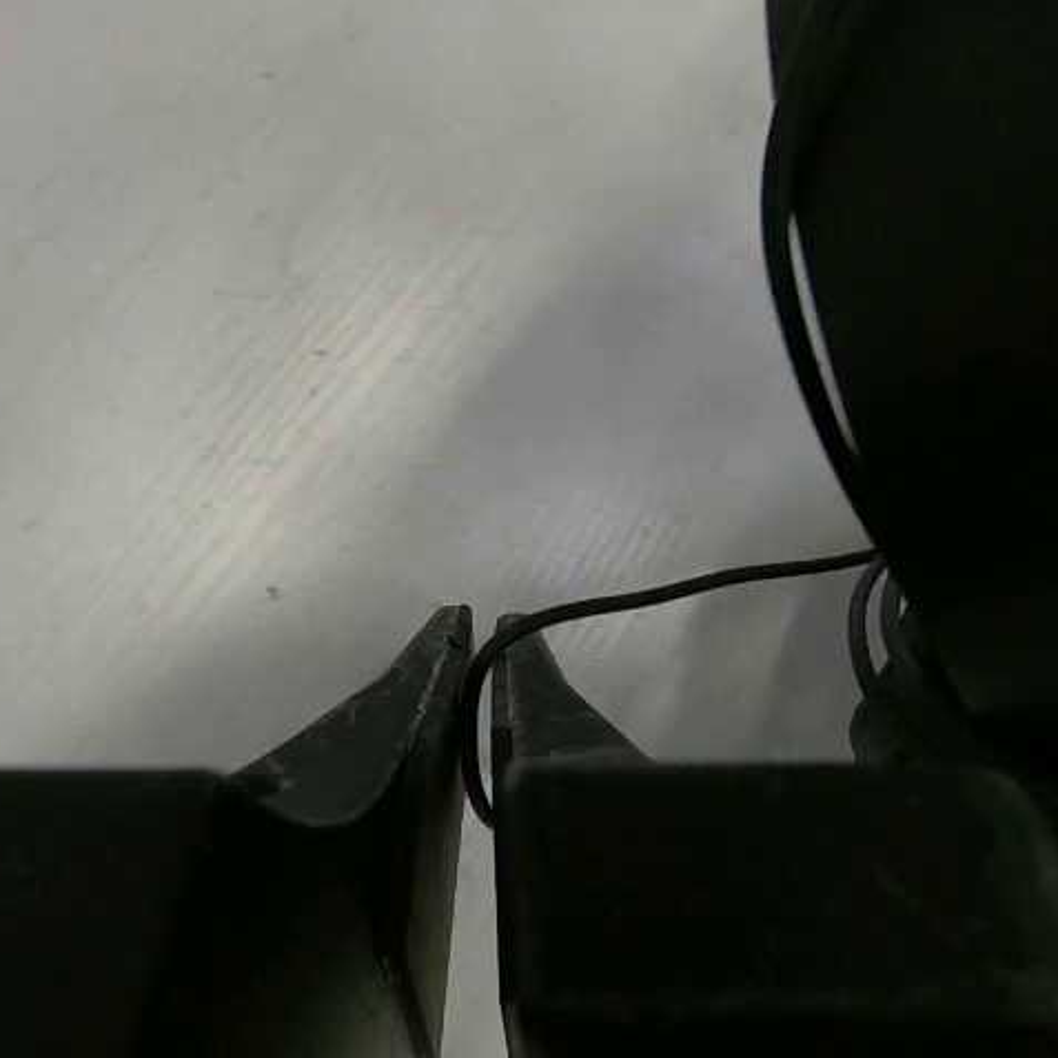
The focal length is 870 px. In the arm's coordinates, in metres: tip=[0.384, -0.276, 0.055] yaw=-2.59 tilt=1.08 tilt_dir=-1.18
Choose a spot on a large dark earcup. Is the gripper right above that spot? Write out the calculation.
Large dark earcup: pixel (1032, 349)
Where the gripper would land: (440, 641)
Error right in the picture ≈ 0.015 m
Error up in the picture ≈ 0.015 m
Picture right, in the arm's axes = (cos(yaw), sin(yaw)) = (cos(-2.59), sin(-2.59)) = (-0.852, -0.524)
Picture up, in the arm's axes = (-sin(yaw), cos(yaw)) = (0.524, -0.852)
Move = error right × picture right + error up × picture up = 0.015 × (-0.852, -0.524) + 0.015 × (0.524, -0.852) = (-0.005, -0.021) m
Goal = tip + move = (0.384, -0.276) + (-0.005, -0.021) = (0.379, -0.297) m
Length of the move = √((-0.005)² + (-0.021)²) = 0.022 m
Lined up (within 0.02 m)? 0.022 ≥ 0.02, so no
